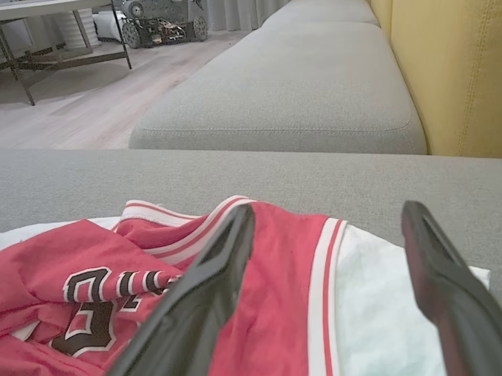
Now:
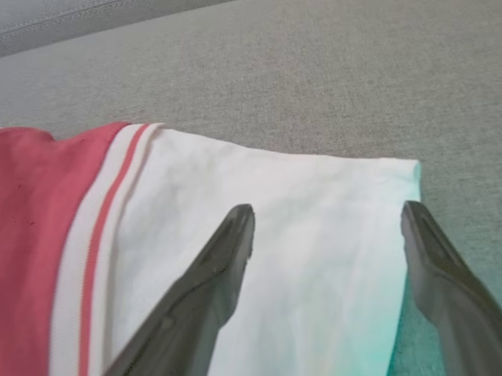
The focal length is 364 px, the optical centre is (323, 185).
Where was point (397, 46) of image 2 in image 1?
[478, 211]
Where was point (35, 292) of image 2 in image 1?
[298, 283]
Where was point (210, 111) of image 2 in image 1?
[370, 220]
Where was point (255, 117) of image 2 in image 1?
[396, 230]
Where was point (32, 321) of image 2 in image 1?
[297, 295]
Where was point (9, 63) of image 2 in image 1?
[232, 160]
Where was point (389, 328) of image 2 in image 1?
hidden
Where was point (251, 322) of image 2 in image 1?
[400, 324]
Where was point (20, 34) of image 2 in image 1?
[209, 134]
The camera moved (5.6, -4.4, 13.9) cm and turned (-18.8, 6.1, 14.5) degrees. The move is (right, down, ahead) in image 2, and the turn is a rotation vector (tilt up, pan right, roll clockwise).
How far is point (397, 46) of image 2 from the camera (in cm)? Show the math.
In image 1: (478, 211)
Lens distortion: small
Without the rotation = (478, 211) rotated by (18.8, -6.1, -14.5) degrees = (427, 56)
Shift in x = 427 - 397 = 30 px
Pixels from centre = 427 - 323 = 104 px
Depth = (focal length · move right - pixels from centre · move ahead) / shift = (364 · 5.6 - 104 · 13.9) / 30 = (2038.4 - 1445.6) / 30 = 592.8 / 30 = 19.8 cm
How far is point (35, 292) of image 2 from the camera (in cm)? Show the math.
In image 1: (298, 283)
Lens distortion: too large to triangulate
Depth by eye ≈ 11.5 cm
